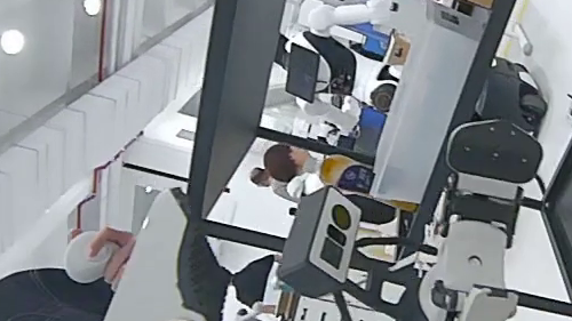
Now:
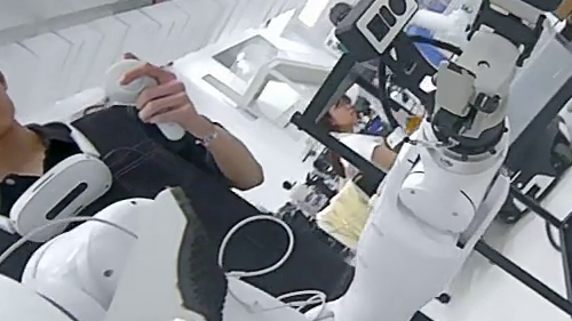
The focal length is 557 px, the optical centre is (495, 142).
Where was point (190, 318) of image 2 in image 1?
on the gripper
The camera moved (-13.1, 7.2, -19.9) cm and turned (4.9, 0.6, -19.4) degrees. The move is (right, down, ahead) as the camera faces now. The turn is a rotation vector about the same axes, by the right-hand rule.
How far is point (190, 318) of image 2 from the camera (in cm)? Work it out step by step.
Same point in image 1: it moves with the camera, so can't triangulate
Estimated depth ≈ 8.8 cm
